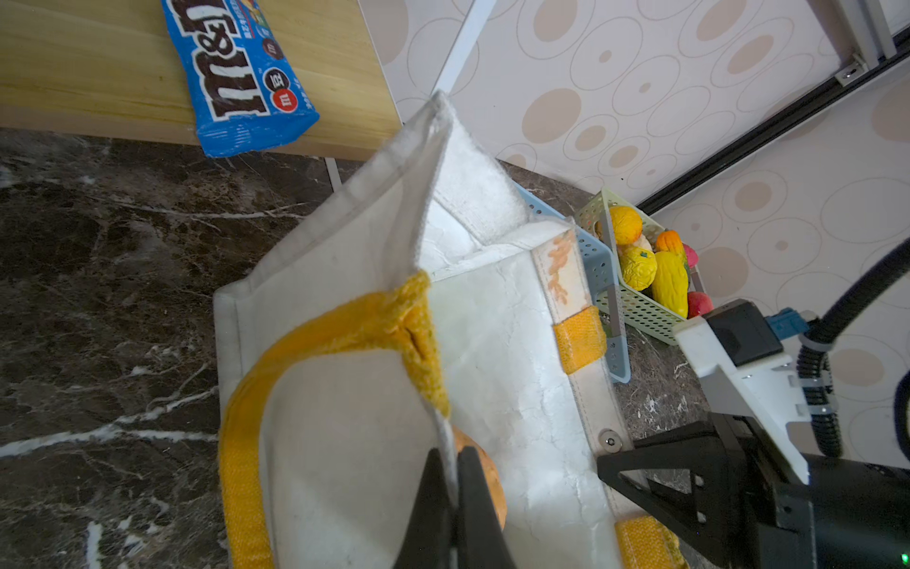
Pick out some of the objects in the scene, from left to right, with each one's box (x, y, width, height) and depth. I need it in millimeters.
1. blue M&M's candy bag: [162, 0, 157, 157]; 172 mm
2. blue plastic basket: [516, 184, 115, 199]; 513 mm
3. green plastic basket: [575, 189, 128, 157]; 563 mm
4. yellow toy fruit: [609, 206, 34, 40]; 575 mm
5. yellow toy fruit: [619, 246, 39, 45]; 557 mm
6. yellow toy fruit: [652, 251, 36, 68]; 579 mm
7. yellow toy fruit: [655, 230, 31, 27]; 617 mm

